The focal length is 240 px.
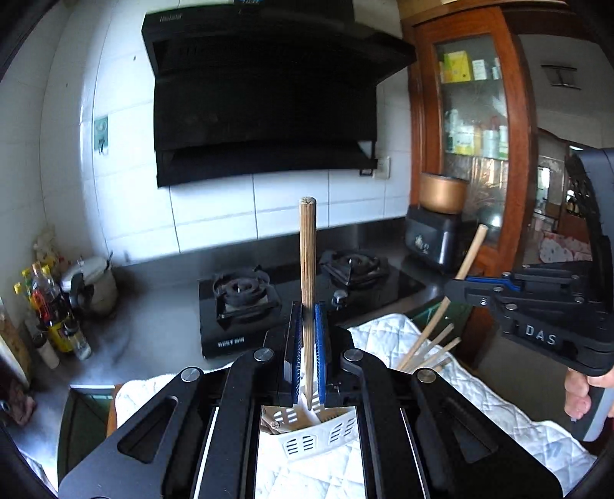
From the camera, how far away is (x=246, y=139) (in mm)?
724

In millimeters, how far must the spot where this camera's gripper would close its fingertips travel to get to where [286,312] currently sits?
570

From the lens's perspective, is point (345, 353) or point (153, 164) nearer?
point (345, 353)

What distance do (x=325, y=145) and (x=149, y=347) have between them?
0.929 meters

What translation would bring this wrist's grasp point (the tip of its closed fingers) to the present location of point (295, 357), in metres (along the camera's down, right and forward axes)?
(0.005, -0.005, -0.050)

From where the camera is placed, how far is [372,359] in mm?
75

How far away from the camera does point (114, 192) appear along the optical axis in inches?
25.50

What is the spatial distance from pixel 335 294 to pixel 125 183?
857mm

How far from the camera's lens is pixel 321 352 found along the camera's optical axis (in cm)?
8.2

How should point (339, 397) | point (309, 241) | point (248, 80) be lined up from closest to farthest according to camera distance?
point (339, 397)
point (309, 241)
point (248, 80)

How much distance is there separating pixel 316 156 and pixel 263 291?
1.774 feet

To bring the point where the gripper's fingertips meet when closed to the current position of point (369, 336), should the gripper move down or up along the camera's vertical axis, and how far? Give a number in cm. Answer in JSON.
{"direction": "down", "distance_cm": 17.9}

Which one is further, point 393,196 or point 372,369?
point 393,196

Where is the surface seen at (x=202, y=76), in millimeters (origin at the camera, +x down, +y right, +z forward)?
(-571, -356, 575)

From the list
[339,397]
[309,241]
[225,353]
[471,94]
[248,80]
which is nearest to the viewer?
[339,397]

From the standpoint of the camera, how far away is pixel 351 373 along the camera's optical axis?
7.4 cm

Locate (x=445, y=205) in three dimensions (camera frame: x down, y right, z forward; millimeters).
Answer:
(-167, 527, 803)

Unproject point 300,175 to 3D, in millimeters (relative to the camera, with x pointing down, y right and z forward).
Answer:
(-297, -37, 942)

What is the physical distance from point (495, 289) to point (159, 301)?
89.6 centimetres

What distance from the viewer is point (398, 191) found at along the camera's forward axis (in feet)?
3.867

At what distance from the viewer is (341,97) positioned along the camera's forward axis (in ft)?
2.620

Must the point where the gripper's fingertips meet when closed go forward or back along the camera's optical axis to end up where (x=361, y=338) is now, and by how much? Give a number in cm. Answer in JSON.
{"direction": "forward", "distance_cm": 40.0}

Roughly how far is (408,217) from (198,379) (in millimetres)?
1012

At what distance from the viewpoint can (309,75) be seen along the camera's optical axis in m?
0.718

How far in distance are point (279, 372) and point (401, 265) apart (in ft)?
3.109

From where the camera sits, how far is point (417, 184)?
115.4 cm

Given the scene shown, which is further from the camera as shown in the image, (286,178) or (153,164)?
(286,178)
